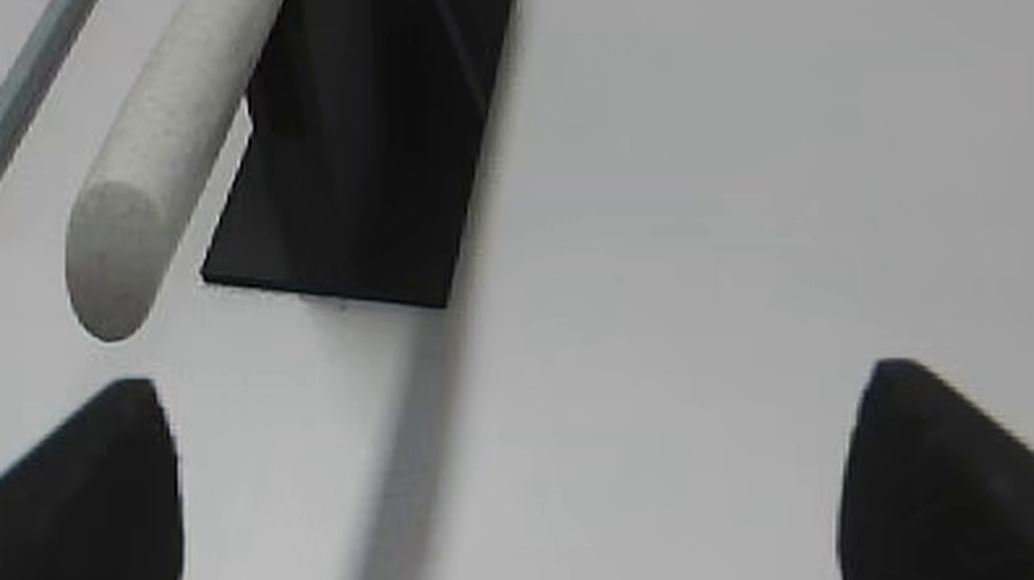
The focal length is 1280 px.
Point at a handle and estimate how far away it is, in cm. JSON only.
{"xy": [191, 90], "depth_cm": 25.5}
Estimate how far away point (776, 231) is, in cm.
41.2
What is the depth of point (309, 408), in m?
0.372
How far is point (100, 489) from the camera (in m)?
0.098
